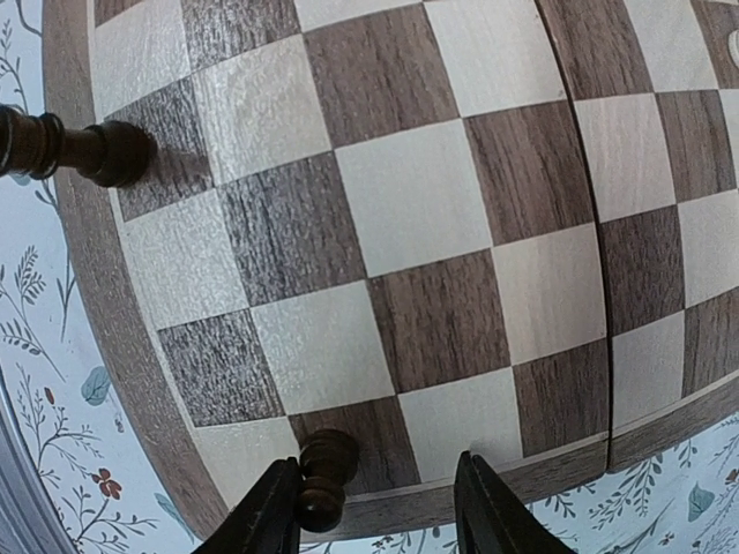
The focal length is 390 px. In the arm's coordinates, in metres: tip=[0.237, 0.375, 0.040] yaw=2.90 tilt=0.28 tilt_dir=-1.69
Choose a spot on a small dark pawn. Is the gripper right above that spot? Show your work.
Small dark pawn: pixel (329, 455)
Where the gripper would land: (376, 461)
Gap right in the picture ≈ -0.012 m
Gap up in the picture ≈ 0.007 m
Picture right, in the arm's axes = (cos(yaw), sin(yaw)) = (cos(2.90), sin(2.90)) = (-0.971, 0.239)
Picture up, in the arm's axes = (-sin(yaw), cos(yaw)) = (-0.239, -0.971)
Move = gap right × picture right + gap up × picture up = -0.012 × (-0.971, 0.239) + 0.007 × (-0.239, -0.971) = (0.010, -0.010) m
Goal = tip + move = (0.237, 0.375) + (0.010, -0.010) = (0.247, 0.365) m
Distance to move = √(0.010² + (-0.010)²) = 0.014 m
Lined up (within 0.02 m)? 0.014 < 0.02, so yes
